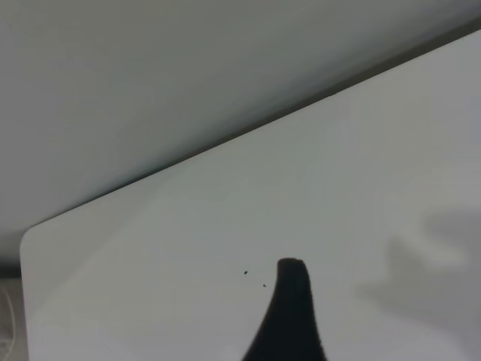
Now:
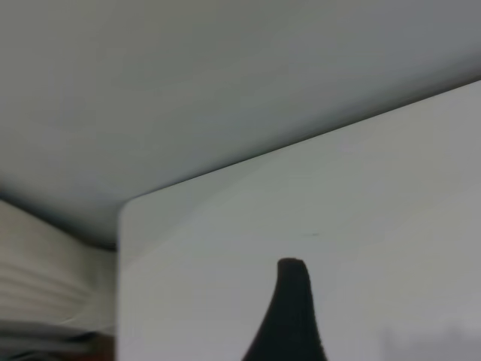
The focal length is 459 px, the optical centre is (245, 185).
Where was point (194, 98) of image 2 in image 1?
out of view
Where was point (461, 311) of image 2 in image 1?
out of view
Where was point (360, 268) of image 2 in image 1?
hidden
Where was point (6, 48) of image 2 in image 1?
out of view
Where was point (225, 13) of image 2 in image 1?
out of view
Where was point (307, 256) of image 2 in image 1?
[191, 316]
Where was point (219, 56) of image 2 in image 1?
out of view
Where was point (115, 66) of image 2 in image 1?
out of view
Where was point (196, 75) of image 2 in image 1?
out of view
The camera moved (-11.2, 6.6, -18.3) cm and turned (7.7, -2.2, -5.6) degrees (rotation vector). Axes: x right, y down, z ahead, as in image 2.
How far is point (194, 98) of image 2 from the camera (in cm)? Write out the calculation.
In image 1: out of view, so can't triangulate
Depth ≈ 54.4 cm
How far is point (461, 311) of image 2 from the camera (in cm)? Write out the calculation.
In image 1: out of view, so can't triangulate
Depth ≈ 43.9 cm
